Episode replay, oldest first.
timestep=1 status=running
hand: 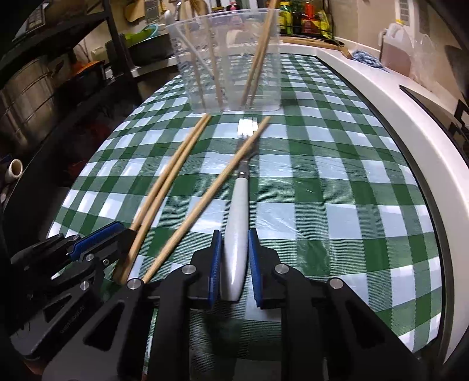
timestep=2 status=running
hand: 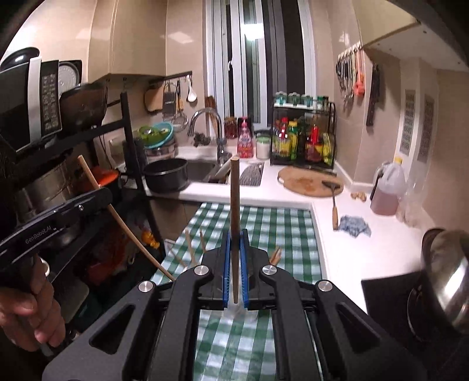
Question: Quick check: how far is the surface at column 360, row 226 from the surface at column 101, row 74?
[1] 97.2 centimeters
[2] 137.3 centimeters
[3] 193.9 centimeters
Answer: [2] 137.3 centimeters

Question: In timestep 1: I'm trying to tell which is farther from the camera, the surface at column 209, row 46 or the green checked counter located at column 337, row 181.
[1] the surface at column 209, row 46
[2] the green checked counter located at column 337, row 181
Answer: [1] the surface at column 209, row 46

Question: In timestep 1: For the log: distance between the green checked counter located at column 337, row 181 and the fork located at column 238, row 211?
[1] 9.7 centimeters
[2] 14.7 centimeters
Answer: [1] 9.7 centimeters

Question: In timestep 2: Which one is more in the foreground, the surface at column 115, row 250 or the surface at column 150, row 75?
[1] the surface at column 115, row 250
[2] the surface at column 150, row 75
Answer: [1] the surface at column 115, row 250

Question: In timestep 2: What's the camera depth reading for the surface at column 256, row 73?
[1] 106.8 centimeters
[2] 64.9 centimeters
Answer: [1] 106.8 centimeters

